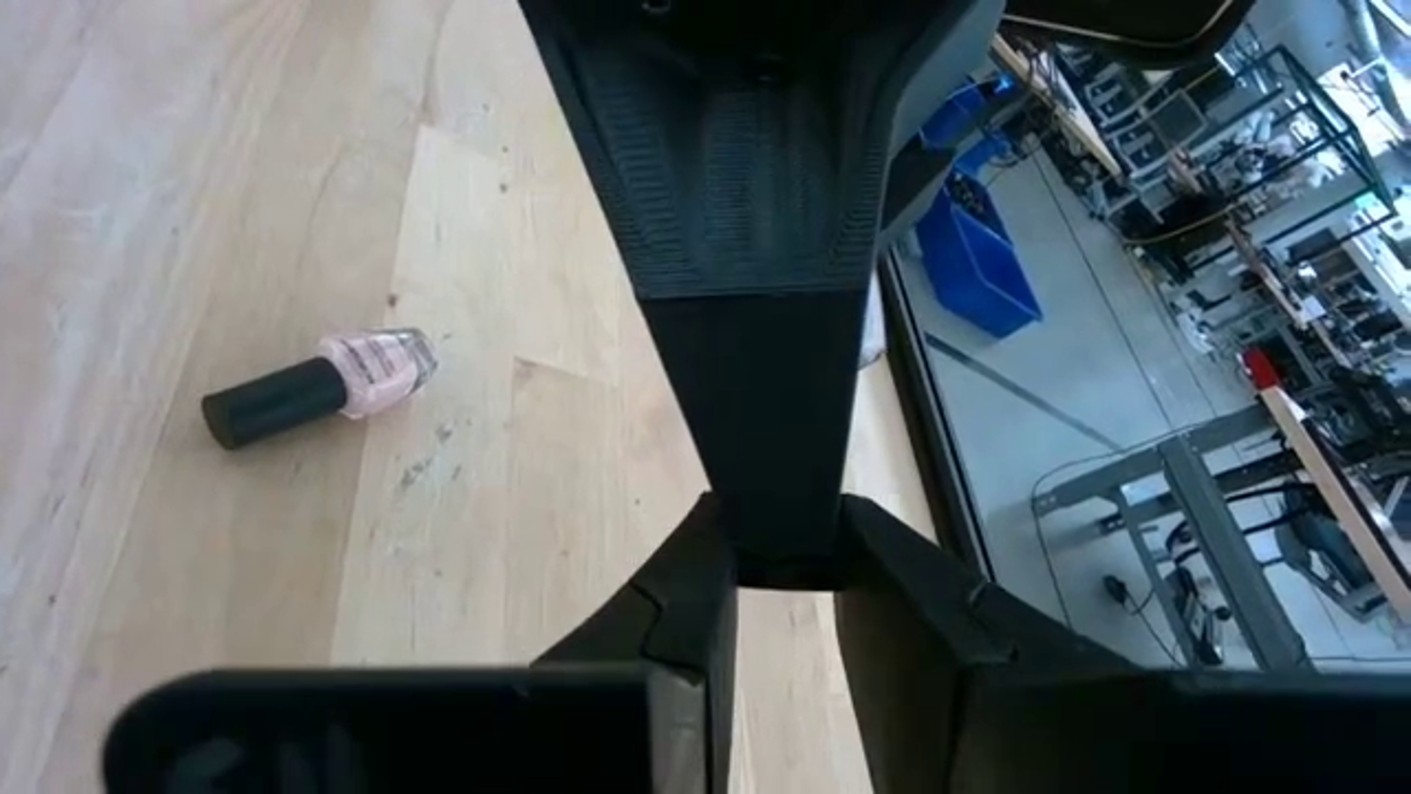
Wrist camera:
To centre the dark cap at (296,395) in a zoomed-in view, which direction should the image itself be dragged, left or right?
right

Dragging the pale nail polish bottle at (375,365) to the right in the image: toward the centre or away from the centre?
toward the centre

